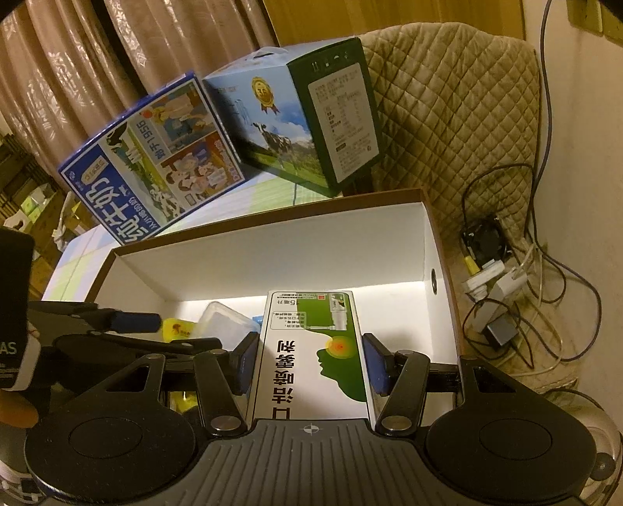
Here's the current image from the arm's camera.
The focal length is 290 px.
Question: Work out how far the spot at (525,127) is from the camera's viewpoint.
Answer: 16.8 inches from the camera.

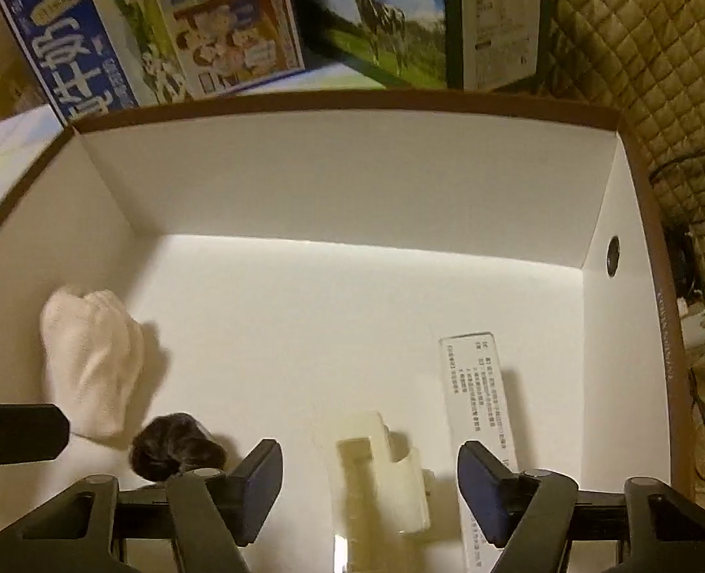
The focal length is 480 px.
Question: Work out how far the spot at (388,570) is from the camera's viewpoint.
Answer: 6.9 inches from the camera.

